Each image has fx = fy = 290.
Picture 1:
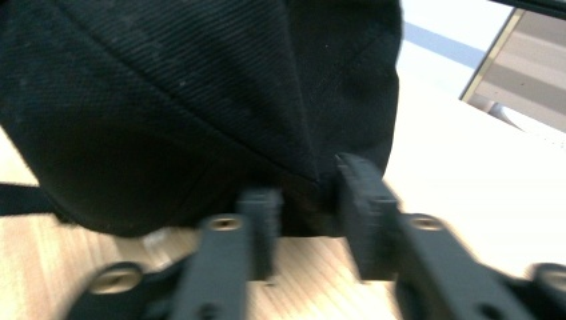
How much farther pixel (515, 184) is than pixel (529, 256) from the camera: 7.1 centimeters.
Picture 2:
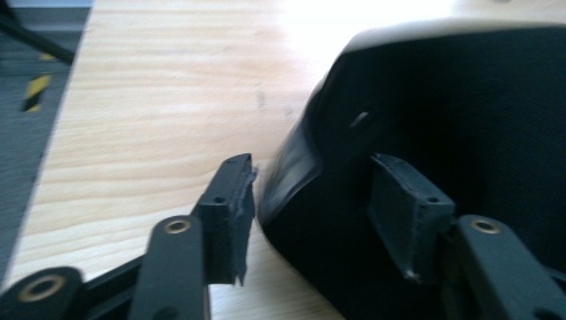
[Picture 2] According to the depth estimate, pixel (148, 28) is 28.7 centimeters from the camera.
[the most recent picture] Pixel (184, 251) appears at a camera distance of 5.9 centimeters.
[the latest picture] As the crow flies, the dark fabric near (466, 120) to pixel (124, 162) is 19.5 centimeters.
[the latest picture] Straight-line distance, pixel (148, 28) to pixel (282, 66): 14.0 centimeters.
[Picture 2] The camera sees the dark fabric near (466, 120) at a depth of 8.9 centimeters.
